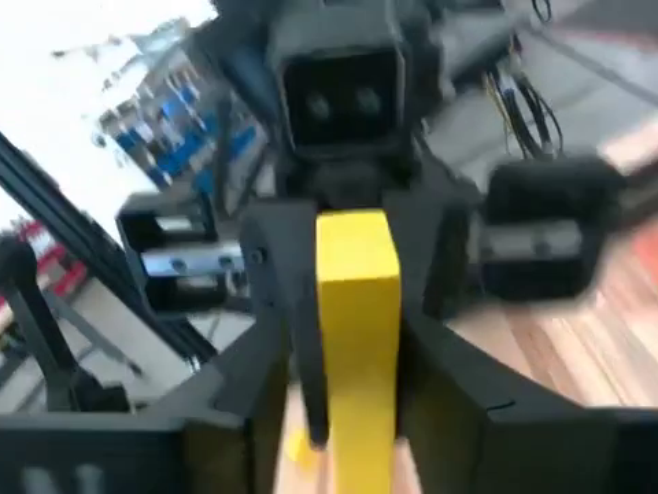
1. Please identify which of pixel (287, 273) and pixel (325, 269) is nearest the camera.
pixel (325, 269)
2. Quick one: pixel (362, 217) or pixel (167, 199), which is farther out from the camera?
pixel (167, 199)
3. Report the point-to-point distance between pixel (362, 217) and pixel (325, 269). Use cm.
1.8 centimetres
